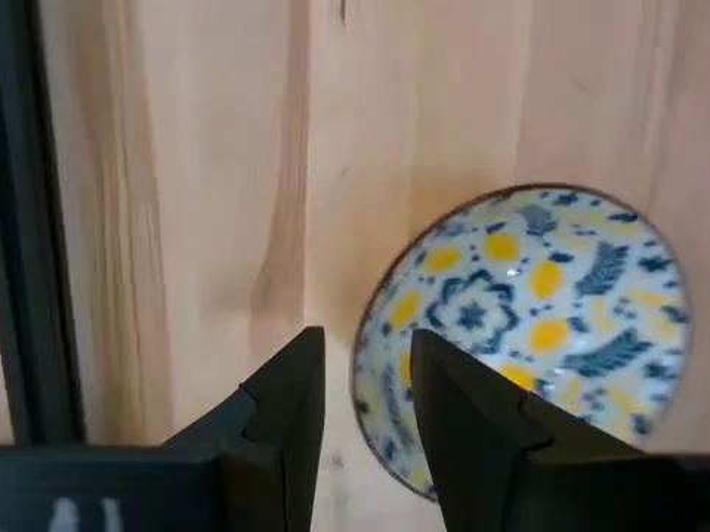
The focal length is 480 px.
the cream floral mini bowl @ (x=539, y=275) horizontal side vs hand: Right.
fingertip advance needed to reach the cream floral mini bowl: 0.087 m.
